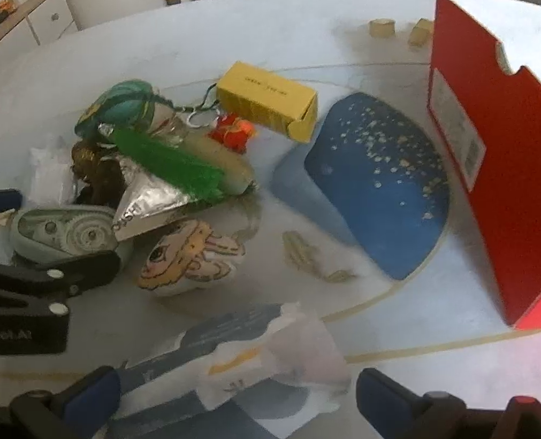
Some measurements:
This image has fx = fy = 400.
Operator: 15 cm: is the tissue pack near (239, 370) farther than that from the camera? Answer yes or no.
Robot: no
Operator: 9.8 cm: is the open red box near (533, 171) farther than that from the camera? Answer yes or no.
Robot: yes
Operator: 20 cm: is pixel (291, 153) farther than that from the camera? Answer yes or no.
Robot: yes
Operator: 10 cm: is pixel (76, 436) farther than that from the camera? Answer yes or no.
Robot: no
